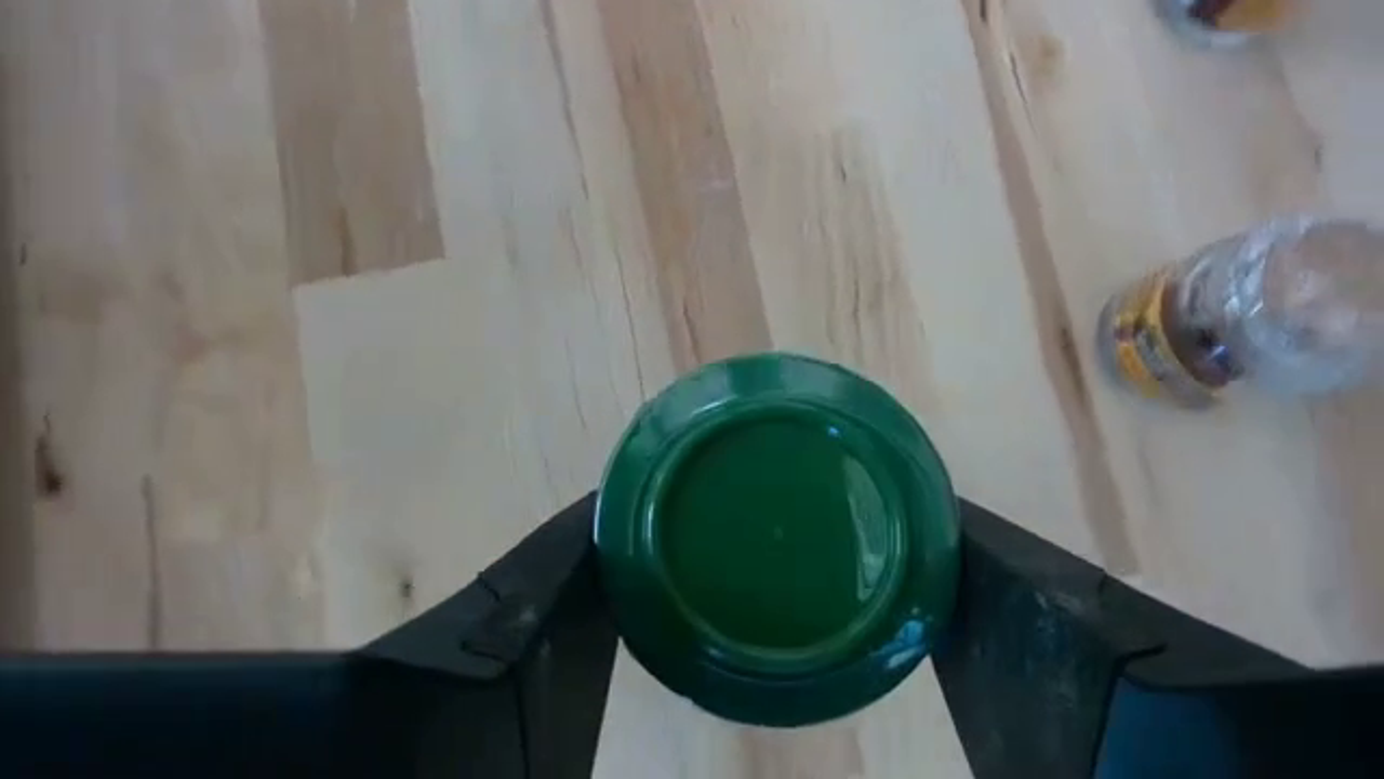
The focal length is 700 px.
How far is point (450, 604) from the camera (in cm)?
6.8
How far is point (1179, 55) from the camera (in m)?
0.226
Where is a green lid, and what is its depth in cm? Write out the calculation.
Position in the image: (779, 531)
Opposite edges: (743, 358), (816, 721)
Apparent size = sqrt((816 - 743)**2 + (721 - 358)**2) = 370 px
Physical size ~ 4.3 cm
Distance = focal length * physical size / apparent size = 700 * 4.3 / 370 = 8.1 cm
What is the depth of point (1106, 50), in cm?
22.5
